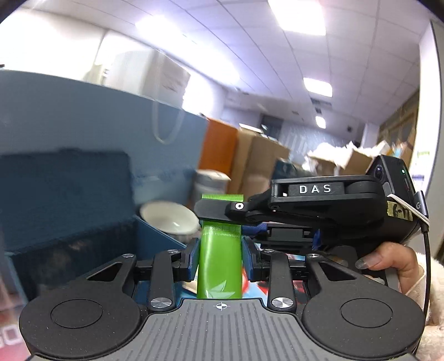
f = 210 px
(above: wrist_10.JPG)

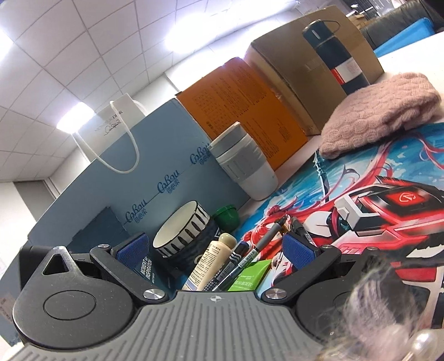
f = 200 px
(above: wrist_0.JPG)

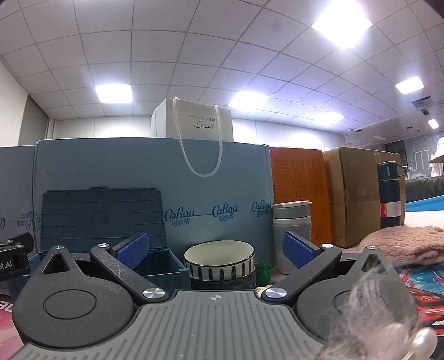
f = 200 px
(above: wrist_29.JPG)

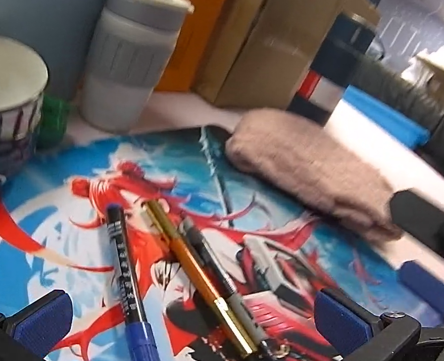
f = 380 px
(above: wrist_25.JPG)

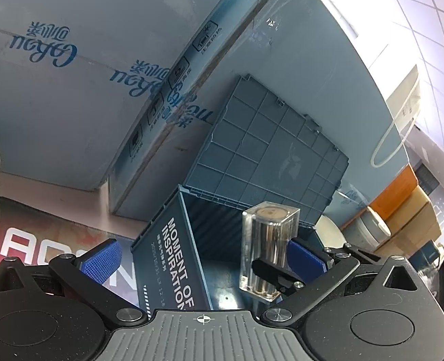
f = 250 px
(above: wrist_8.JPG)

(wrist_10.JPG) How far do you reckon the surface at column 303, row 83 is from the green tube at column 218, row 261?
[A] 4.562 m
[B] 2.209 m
[A]
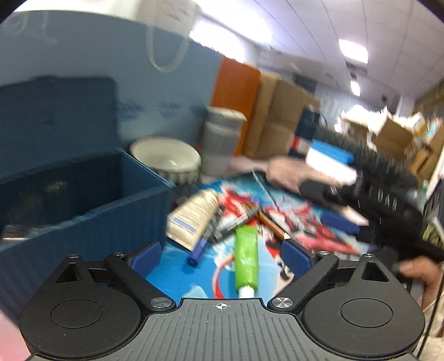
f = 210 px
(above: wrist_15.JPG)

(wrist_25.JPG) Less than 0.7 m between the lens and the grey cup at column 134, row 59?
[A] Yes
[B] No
[A]
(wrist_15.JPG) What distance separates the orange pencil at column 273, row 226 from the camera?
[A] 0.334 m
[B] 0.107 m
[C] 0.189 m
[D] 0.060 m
[A]
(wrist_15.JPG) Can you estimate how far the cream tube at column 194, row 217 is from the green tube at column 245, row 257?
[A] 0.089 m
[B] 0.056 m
[A]
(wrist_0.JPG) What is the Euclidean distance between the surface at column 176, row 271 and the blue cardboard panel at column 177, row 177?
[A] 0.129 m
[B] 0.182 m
[B]
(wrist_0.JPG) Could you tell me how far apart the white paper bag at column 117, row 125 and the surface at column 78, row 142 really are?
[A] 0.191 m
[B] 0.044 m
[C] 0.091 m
[C]
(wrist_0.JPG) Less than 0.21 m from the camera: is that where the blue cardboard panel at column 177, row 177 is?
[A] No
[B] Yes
[A]
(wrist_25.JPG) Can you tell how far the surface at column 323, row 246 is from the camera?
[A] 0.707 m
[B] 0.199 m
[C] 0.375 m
[C]
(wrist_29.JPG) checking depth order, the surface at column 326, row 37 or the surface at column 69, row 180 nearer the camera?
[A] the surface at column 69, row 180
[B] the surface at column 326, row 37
[A]
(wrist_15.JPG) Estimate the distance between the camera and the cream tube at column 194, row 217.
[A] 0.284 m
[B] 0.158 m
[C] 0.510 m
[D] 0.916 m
[A]
